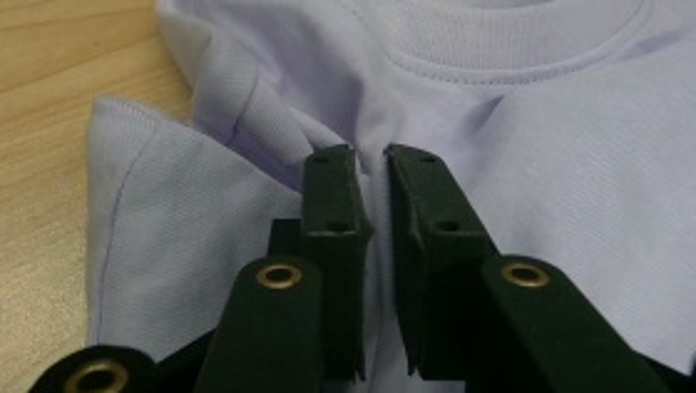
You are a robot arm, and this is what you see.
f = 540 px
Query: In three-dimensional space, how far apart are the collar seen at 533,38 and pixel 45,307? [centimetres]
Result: Around 12.6 centimetres
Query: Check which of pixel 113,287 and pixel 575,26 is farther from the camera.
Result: Pixel 575,26
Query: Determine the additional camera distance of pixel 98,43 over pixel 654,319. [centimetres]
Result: Around 2.7 centimetres
